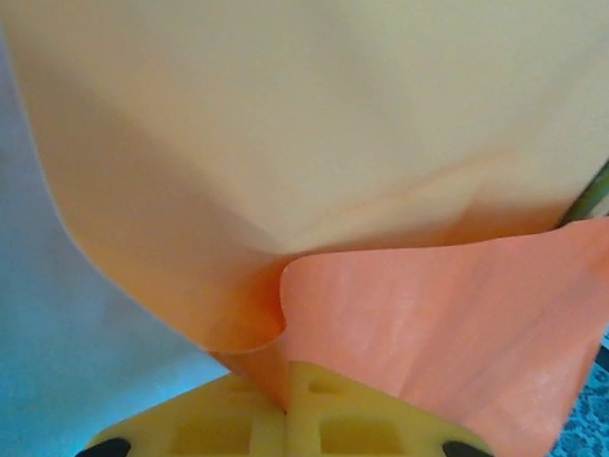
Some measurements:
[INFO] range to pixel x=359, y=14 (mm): 74
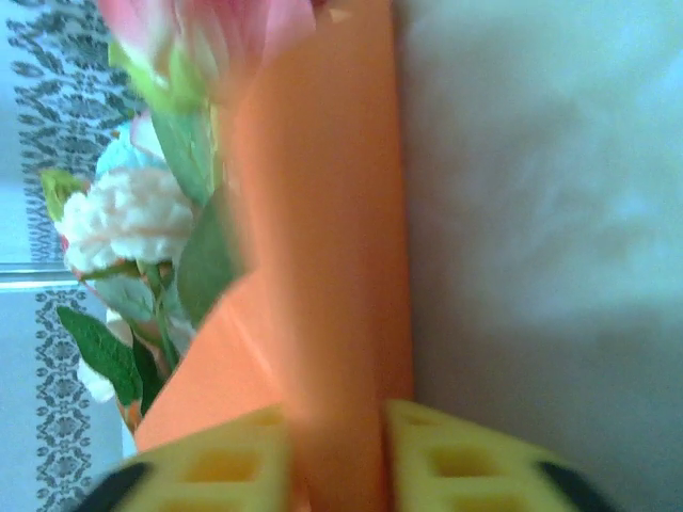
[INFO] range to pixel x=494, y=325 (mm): 104
